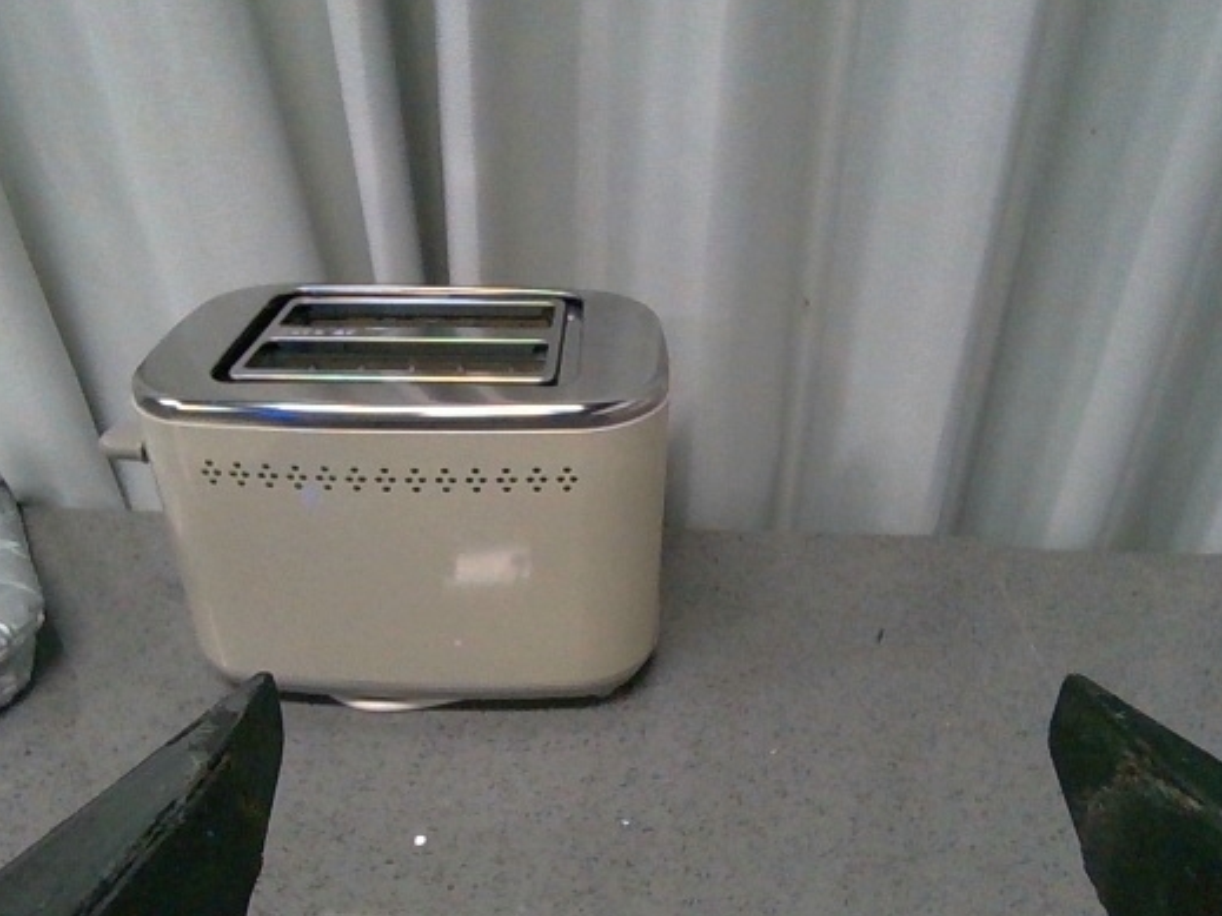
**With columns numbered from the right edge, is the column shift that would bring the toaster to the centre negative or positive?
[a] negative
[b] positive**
a

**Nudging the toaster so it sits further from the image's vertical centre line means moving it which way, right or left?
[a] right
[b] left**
b

